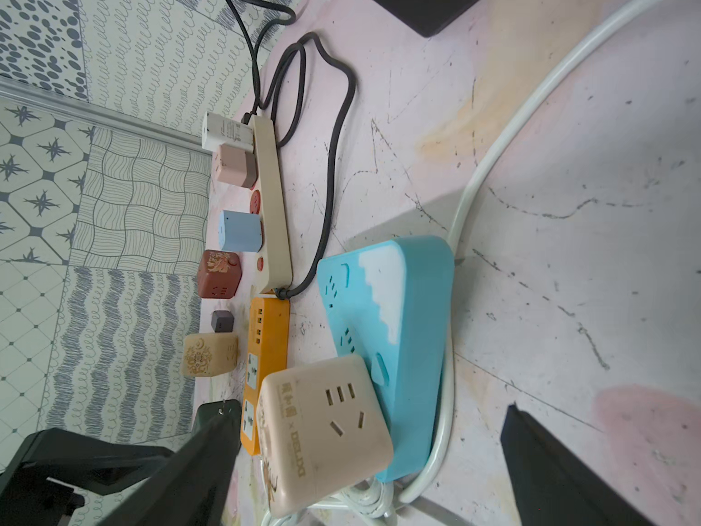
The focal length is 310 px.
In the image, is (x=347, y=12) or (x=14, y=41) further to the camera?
(x=14, y=41)

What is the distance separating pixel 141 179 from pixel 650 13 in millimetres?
929

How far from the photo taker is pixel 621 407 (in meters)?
0.12

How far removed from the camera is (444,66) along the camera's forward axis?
8.22 inches

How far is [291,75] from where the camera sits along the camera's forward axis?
1.438 ft

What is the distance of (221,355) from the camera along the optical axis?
0.48 metres

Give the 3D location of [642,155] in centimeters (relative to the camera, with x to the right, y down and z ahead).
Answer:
(12.0, -4.1, 11.8)

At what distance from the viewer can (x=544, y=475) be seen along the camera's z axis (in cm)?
7.4

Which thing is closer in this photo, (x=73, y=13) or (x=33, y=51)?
(x=73, y=13)

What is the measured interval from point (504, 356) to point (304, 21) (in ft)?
1.53

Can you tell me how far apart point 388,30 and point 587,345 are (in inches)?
10.63

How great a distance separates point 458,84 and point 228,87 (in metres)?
0.63

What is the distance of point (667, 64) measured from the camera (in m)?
0.11

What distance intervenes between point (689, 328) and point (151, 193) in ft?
3.09

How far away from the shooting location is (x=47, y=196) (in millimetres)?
676

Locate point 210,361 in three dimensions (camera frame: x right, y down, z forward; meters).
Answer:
(-0.204, 0.134, 0.463)

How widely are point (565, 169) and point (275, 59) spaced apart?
0.50m

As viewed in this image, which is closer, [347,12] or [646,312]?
[646,312]

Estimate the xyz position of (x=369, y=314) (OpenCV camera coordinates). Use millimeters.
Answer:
(12, 28, 180)

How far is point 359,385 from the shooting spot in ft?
0.56

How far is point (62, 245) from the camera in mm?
678

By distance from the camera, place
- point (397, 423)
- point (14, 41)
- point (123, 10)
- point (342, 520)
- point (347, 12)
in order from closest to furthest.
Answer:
point (397, 423)
point (342, 520)
point (347, 12)
point (123, 10)
point (14, 41)

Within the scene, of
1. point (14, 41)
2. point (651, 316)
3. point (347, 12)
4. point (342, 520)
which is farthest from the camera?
point (14, 41)
